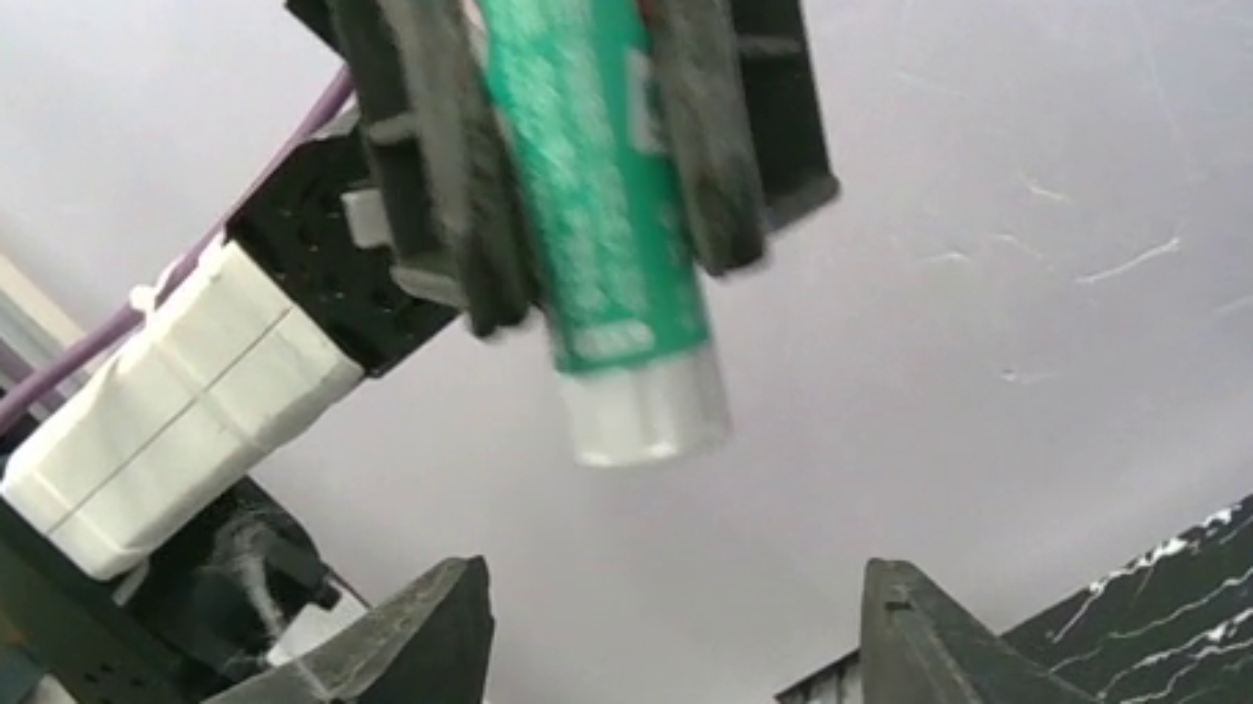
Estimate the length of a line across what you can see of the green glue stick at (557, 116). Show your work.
Actual size ~ 1.7 cm
Endpoints: (502, 130), (657, 91)
Apparent size = sqrt((657 - 502)**2 + (130 - 91)**2) = 160 px
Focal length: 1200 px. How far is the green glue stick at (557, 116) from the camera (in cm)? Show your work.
Distance = focal length * actual size / apparent size = 1200 * 1.7 / 160 = 12.8 cm
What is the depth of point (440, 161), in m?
0.127
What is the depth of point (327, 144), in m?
0.288
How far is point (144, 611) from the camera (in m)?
0.433
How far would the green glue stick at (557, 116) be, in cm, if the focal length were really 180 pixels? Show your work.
Distance = focal length * actual size / apparent size = 180 * 1.7 / 160 = 1.9 cm
